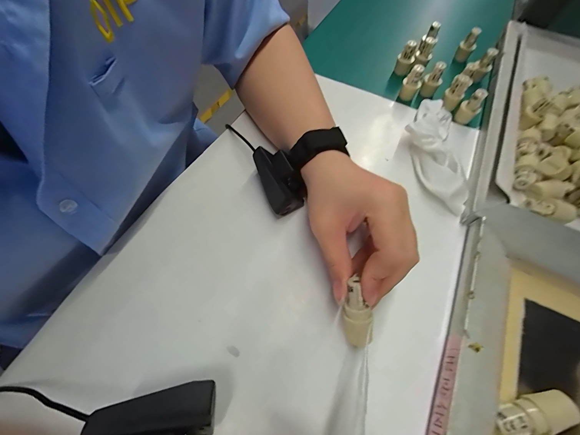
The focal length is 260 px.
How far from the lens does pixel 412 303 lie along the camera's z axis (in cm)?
25.4

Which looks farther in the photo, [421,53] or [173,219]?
[421,53]

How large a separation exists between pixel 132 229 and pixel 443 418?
297mm

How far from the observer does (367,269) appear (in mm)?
194

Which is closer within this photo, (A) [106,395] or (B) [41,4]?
(B) [41,4]

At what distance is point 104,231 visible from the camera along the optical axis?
0.723 feet

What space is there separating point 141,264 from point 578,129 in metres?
0.496

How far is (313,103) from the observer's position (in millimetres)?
285

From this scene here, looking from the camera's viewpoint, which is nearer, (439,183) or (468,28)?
(439,183)

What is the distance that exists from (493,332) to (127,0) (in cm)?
35.6

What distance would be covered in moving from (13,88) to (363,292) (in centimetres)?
23.7

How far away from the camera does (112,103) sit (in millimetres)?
182

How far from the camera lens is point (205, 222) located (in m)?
0.267

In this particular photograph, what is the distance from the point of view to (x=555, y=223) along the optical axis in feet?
0.850

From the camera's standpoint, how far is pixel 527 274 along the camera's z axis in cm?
24.0

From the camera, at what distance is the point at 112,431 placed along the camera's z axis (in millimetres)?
148

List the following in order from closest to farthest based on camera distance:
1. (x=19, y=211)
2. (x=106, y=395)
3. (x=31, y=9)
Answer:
(x=31, y=9) < (x=19, y=211) < (x=106, y=395)

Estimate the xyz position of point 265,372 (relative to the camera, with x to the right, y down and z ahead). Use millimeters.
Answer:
(-20, 122, 209)

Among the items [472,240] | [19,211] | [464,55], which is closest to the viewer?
[19,211]

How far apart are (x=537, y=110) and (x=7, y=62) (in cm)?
48.2

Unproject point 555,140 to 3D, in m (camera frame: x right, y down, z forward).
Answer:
(0.324, -0.094, 0.323)

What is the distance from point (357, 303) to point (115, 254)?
8.77 inches

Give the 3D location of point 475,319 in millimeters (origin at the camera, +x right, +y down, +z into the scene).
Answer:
(145, 80, 207)
